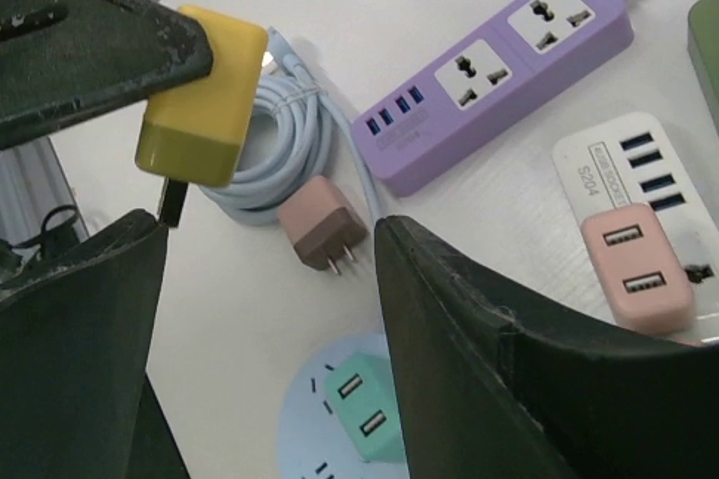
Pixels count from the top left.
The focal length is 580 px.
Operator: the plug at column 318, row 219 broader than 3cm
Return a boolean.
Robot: True
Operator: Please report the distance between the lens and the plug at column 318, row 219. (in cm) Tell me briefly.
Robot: I'd estimate 34.9cm.
